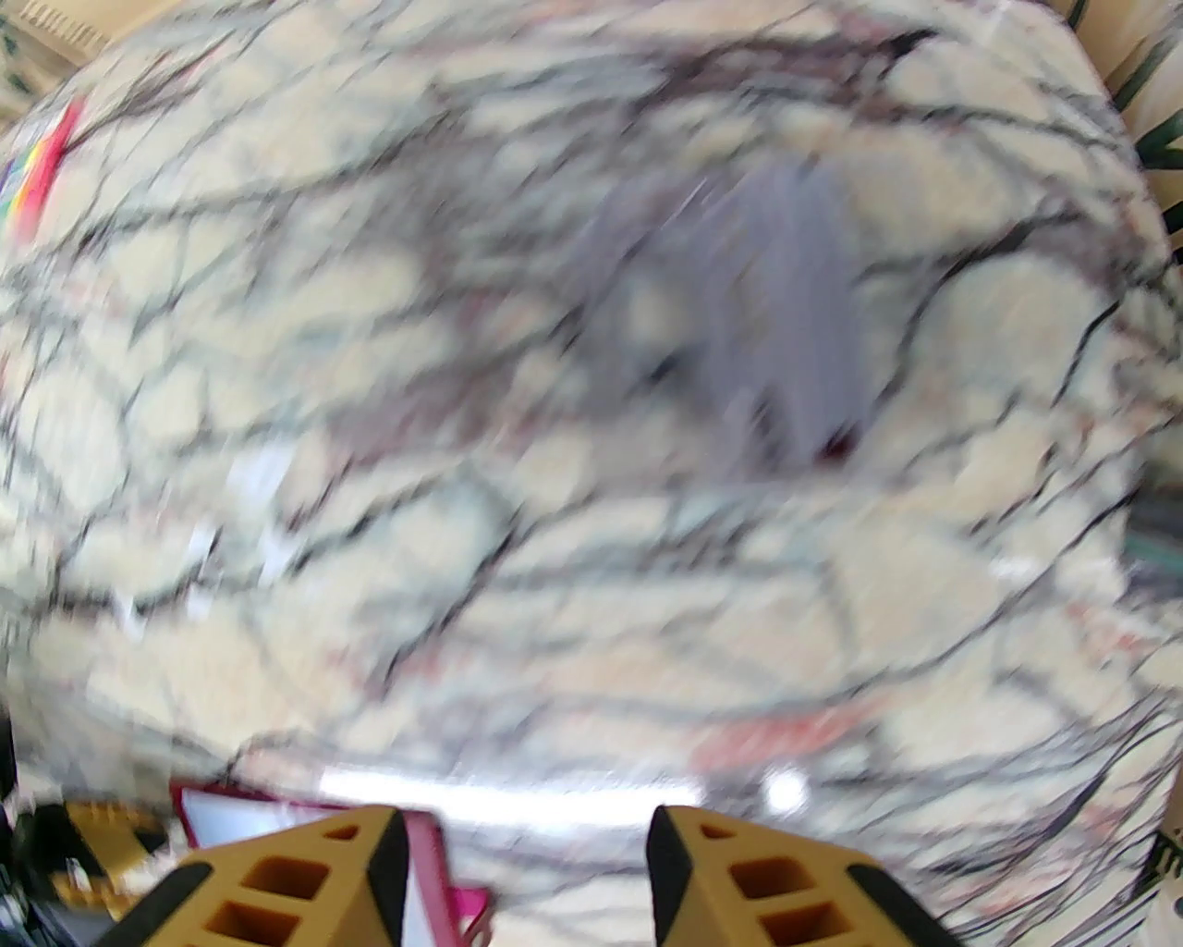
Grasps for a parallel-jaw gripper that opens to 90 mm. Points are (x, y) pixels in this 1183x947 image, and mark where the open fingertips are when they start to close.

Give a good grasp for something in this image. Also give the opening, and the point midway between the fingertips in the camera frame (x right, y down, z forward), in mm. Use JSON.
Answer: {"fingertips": [[670, 289], [901, 396]], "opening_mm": 83, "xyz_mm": [80, -43, 179]}

